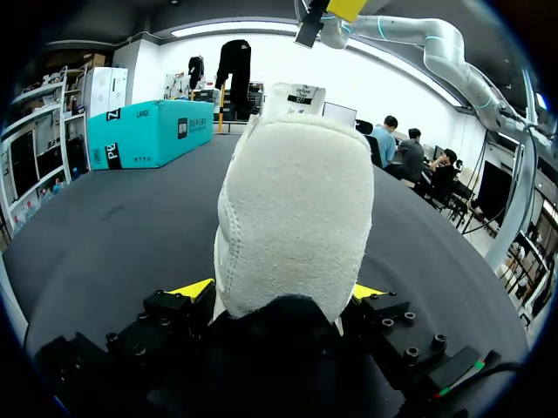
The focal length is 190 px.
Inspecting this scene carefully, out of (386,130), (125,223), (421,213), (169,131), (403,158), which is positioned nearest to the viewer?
(125,223)

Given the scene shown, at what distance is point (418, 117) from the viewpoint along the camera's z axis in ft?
8.60

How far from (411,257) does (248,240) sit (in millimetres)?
218

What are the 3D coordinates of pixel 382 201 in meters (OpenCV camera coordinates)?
(0.210, -0.024, 0.325)

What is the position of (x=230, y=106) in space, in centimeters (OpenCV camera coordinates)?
(-67.4, -154.3, 228.0)

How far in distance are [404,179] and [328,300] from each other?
2.97 metres

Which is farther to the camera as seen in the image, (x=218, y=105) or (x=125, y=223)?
(x=218, y=105)

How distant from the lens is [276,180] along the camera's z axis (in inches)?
2.37

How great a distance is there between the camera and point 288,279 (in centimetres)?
6.3

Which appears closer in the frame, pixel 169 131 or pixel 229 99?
pixel 169 131

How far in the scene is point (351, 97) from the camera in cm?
259.6

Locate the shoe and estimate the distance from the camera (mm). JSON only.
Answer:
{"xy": [292, 218], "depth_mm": 61}

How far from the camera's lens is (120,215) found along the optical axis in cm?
18.1

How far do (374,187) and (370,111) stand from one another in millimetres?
3296

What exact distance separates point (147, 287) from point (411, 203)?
1.604 ft

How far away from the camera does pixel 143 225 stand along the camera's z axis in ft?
0.57

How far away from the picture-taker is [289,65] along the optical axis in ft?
7.70

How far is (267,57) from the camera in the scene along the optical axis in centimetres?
225.6
